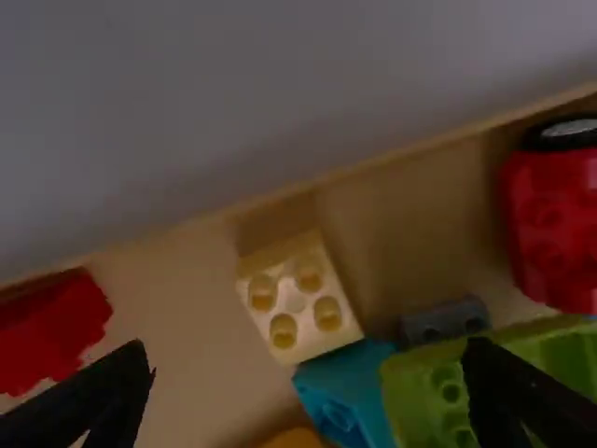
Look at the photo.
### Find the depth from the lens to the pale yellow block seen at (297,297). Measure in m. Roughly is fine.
0.12 m.

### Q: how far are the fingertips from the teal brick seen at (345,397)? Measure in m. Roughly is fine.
0.04 m.

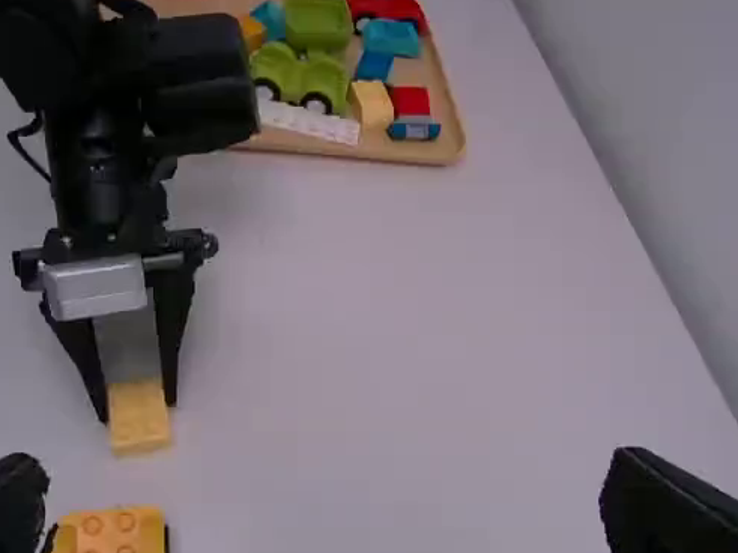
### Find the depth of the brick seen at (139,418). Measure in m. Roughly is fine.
0.34 m.

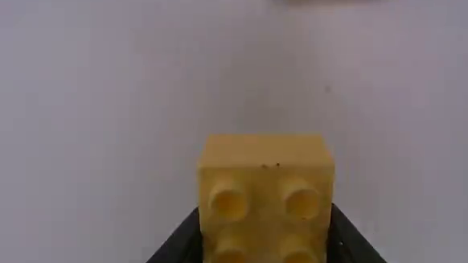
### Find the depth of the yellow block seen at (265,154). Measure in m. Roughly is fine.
0.08 m.

